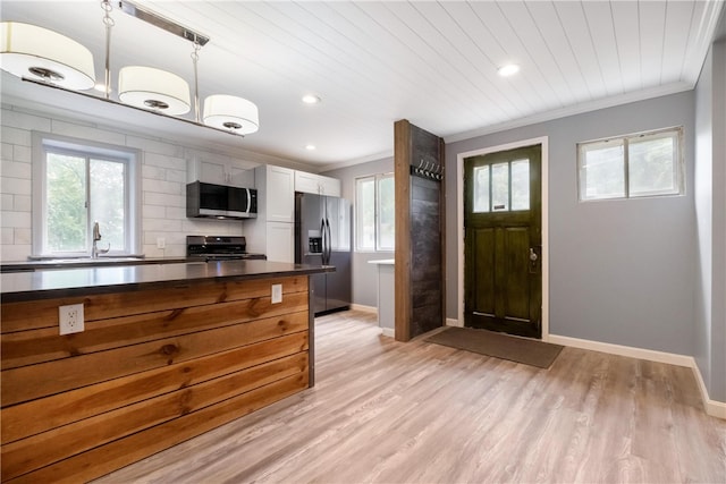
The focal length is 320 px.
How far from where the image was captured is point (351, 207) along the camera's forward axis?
18.0ft

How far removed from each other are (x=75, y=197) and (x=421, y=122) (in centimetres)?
399

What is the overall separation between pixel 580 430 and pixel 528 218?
2355 mm

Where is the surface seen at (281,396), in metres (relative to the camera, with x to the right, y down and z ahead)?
(-0.59, 1.13, 2.35)

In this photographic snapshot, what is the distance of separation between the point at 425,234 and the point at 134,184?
360 cm

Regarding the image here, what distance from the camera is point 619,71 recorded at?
2688mm

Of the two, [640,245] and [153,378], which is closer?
[153,378]

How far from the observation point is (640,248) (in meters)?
3.05

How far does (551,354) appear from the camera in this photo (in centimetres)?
320

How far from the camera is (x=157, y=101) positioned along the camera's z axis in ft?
6.21

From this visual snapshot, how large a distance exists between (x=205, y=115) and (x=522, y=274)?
355 centimetres

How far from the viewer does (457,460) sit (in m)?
1.67

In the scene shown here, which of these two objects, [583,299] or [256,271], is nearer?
[256,271]

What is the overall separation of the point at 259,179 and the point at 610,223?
4.31 meters

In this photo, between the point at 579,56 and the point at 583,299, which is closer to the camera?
the point at 579,56

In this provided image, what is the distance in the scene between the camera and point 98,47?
230 centimetres

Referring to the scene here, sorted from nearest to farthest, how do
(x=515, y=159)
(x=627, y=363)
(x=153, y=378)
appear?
(x=153, y=378)
(x=627, y=363)
(x=515, y=159)

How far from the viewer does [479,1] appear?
187 cm

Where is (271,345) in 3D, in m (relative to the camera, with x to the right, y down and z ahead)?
(-0.65, 0.74, 2.30)

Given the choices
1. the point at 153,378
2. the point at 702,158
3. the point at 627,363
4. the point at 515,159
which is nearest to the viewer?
the point at 153,378

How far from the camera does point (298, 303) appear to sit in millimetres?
2475

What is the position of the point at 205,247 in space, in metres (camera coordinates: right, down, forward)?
(-2.13, 0.08, 4.36)

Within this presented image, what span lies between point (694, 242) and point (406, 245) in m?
2.52
